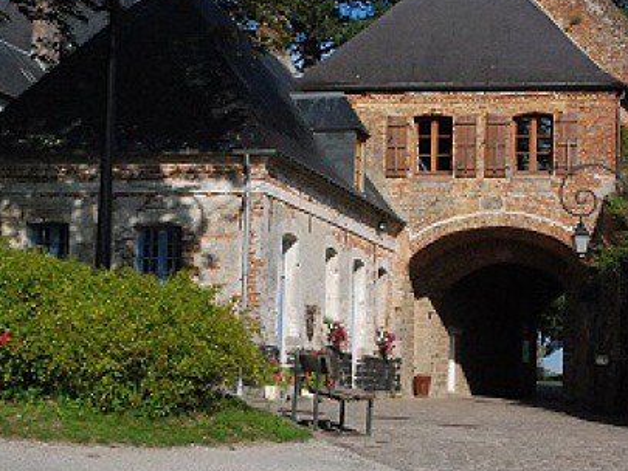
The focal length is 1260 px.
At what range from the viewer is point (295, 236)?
24.2 meters

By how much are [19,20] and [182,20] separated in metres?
19.3

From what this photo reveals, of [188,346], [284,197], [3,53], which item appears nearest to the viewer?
[188,346]

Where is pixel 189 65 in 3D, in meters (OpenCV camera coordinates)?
(-2.34, -3.20, 23.95)

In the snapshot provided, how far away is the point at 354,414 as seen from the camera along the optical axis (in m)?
20.6

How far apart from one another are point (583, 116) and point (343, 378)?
8.49 metres

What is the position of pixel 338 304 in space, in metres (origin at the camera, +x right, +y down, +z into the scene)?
(0.54, 1.50, 27.21)

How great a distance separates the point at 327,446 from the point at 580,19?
21.4 m

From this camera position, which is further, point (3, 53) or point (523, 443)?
point (3, 53)

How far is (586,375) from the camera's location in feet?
96.1

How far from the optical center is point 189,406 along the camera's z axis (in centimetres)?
1379

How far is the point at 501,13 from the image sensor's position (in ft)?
104

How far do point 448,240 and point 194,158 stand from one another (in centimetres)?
996

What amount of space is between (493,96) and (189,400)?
18038mm

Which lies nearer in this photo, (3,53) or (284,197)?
(284,197)

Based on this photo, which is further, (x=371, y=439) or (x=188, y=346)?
(x=371, y=439)

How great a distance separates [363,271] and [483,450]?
13930 millimetres

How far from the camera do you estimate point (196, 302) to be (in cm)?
1422

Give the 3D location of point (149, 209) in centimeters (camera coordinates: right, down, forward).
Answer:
(-305, -47, 2340)

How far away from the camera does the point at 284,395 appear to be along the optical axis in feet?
72.0

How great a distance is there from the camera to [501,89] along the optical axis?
29.9 meters

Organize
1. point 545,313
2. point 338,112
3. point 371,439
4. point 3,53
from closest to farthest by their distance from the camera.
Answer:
point 371,439
point 338,112
point 3,53
point 545,313

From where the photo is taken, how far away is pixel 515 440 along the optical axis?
16.8 meters
